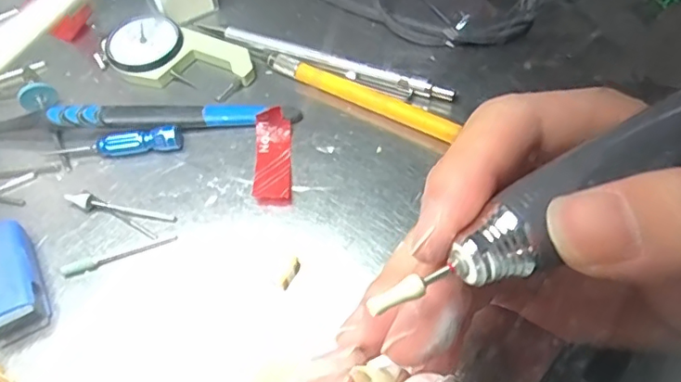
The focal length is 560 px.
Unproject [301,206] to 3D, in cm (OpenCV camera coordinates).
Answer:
(-1.7, 0.6, 23.5)

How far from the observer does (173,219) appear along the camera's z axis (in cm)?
23.5

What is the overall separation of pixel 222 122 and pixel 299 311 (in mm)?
97

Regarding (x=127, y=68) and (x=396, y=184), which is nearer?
(x=396, y=184)

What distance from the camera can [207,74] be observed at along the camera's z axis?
28.2 centimetres

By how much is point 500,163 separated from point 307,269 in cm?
11.2

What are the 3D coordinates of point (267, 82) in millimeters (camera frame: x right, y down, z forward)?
(-36, -54, 278)

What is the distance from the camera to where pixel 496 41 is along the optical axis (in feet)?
0.92

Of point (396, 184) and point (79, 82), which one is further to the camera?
point (79, 82)

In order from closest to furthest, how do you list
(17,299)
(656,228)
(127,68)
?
(656,228)
(17,299)
(127,68)

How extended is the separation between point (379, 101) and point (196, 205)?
95mm

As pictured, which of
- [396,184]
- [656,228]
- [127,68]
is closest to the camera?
[656,228]

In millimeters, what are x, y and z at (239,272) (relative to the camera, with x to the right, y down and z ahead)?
(-40, 32, 222)

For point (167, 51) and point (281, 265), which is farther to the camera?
point (167, 51)

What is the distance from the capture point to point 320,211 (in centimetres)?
23.4

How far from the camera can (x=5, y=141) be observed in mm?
262

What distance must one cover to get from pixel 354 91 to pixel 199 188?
0.08m

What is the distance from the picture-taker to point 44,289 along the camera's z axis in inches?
8.59

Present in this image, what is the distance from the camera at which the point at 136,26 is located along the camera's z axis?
286mm

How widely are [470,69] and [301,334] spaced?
6.08 inches

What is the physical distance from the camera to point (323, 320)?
0.21m

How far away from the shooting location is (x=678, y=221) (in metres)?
0.11
